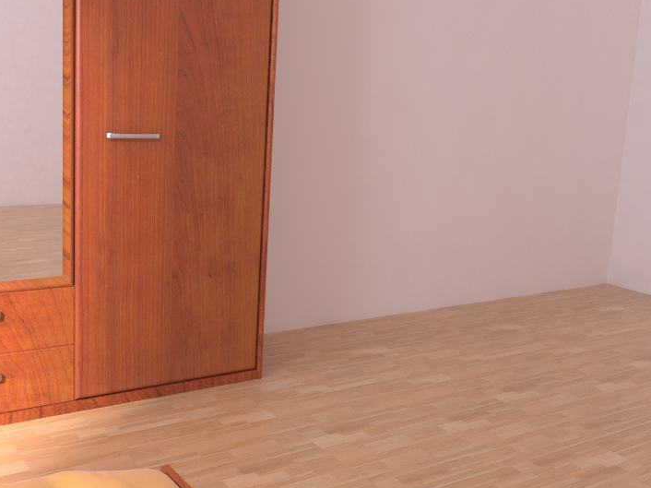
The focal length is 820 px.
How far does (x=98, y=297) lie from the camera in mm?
2625

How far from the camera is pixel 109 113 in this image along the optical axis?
2.53 meters

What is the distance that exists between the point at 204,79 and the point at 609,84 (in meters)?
2.81

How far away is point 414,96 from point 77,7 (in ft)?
6.04

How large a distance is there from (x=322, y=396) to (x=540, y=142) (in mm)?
2171

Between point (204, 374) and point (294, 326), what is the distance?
32.8 inches

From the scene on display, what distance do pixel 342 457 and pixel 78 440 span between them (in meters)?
0.80

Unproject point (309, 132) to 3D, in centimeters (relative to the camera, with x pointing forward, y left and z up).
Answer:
(354, 7, 48)

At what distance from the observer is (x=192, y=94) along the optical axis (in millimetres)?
2679

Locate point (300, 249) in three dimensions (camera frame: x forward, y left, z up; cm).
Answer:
(363, 11, -2)

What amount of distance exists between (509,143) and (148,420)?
2.49m

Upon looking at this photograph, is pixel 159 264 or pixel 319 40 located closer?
pixel 159 264

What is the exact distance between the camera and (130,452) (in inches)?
94.6

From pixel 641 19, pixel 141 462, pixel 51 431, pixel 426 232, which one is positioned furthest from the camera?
pixel 641 19

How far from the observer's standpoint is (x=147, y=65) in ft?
8.43

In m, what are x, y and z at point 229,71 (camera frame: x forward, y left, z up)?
(2.74, 0.33, 0.58)

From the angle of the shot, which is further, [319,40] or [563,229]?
[563,229]

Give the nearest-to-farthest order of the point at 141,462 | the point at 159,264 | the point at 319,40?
1. the point at 141,462
2. the point at 159,264
3. the point at 319,40

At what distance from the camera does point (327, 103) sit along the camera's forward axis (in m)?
3.56

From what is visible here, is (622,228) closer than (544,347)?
No

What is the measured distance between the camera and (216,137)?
2.76m

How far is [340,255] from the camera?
3769mm

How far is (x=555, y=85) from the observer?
440 centimetres
